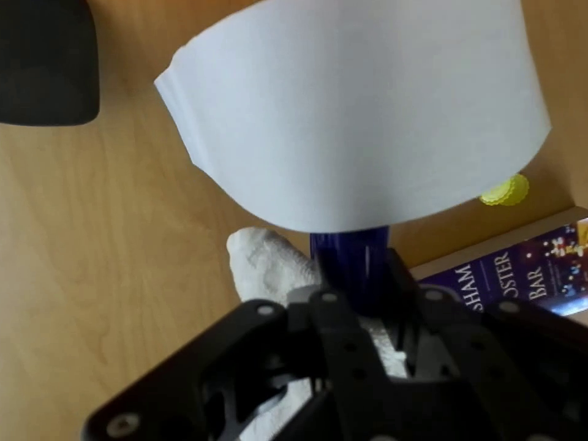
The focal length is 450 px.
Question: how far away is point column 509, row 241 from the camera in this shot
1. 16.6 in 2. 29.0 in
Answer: 1

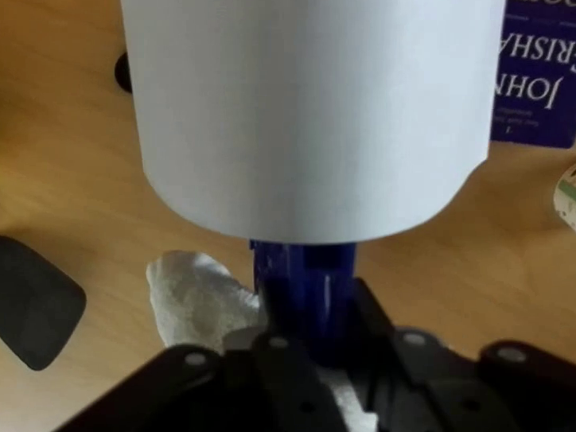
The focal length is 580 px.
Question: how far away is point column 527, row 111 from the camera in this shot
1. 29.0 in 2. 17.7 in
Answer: 2

